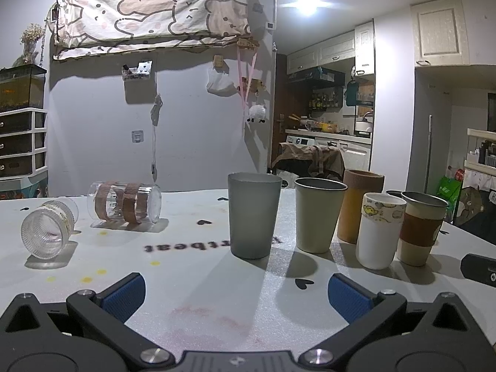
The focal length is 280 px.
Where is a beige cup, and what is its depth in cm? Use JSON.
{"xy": [318, 214], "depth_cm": 38.2}
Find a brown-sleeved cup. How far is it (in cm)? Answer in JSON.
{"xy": [420, 228], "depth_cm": 33.6}
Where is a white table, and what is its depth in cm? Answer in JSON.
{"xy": [200, 296], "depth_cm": 29.3}
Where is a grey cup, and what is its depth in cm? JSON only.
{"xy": [253, 214], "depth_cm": 36.2}
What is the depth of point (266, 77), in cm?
125.9
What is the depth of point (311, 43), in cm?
261.1
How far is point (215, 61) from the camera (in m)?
1.170
